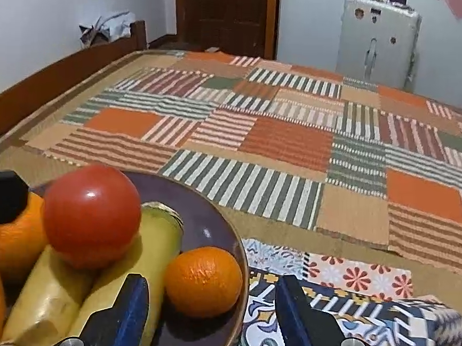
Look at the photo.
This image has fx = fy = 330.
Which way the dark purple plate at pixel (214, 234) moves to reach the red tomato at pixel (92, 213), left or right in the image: left.
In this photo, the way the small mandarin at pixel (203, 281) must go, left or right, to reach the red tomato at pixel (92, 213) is left.
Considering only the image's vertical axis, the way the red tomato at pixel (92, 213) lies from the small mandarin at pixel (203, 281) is up.
